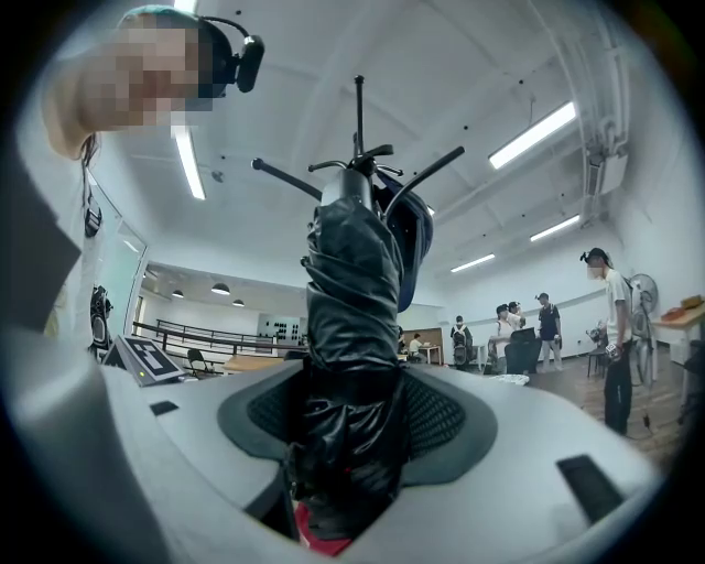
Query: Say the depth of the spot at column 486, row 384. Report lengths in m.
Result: About 0.056 m
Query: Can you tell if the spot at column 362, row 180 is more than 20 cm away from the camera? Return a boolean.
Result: False
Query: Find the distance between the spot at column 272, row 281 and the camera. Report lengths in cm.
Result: About 327.6 cm
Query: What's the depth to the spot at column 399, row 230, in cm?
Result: About 24.7 cm
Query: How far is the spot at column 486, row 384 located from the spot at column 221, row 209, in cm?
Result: About 434.1 cm
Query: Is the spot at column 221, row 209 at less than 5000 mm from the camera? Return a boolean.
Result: True
